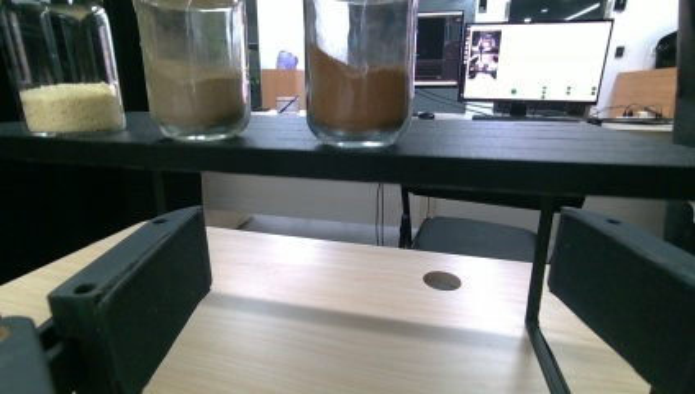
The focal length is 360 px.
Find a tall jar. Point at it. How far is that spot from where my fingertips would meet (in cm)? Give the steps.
Where the fingertips would meet: pixel (374, 216), depth ≈ 11.2 cm
Tall jar: pixel (361, 30), depth ≈ 16.5 cm
Forward = object depth − fingertip depth = 16.5 − 11.2 = 5.3 cm
Right of the fingertips ≈ -0.2 cm
Down from the fingertips ≈ -8.3 cm
Total distance = √(forward² + right² + down²) = √(5.3² + (-0.2)² + (-8.3)²) = 9.8 cm
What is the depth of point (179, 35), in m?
0.185
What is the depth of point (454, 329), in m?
0.382
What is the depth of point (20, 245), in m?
1.216
